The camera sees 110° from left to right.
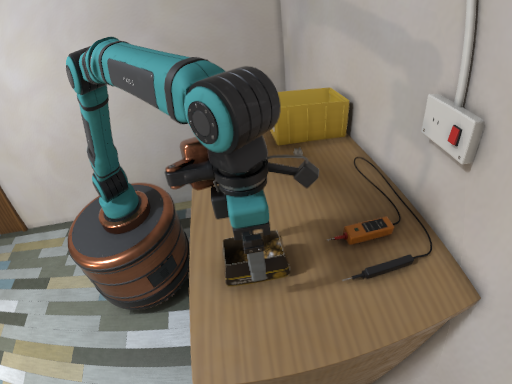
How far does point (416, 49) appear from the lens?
0.410 m

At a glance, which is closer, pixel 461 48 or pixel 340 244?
pixel 461 48

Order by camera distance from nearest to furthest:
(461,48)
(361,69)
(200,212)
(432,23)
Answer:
(461,48), (432,23), (200,212), (361,69)

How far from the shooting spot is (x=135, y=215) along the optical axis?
1082mm

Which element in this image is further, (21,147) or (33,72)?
(21,147)

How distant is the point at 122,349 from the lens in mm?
1037

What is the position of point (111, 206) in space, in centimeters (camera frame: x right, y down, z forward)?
(-62.4, 6.3, 103.3)

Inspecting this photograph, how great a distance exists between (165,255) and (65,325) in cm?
83.7

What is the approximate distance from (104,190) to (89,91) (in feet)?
1.665

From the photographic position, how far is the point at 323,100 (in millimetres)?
875

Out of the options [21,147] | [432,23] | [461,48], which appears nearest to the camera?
[461,48]

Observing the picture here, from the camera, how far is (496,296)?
29.4 centimetres

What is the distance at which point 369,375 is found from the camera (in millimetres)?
611

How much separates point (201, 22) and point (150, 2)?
12.26 inches

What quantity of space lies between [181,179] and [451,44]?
484 millimetres

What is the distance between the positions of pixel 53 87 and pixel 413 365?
84.85 inches

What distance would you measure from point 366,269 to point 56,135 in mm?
1900

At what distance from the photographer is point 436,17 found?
12.77 inches

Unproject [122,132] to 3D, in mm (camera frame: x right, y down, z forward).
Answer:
(-847, -378, 1516)

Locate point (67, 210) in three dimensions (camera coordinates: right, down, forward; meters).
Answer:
(-1.528, 0.150, 1.781)

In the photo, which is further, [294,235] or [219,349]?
[294,235]

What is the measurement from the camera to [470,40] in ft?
0.867

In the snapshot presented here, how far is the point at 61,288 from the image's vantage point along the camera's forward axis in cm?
132.0
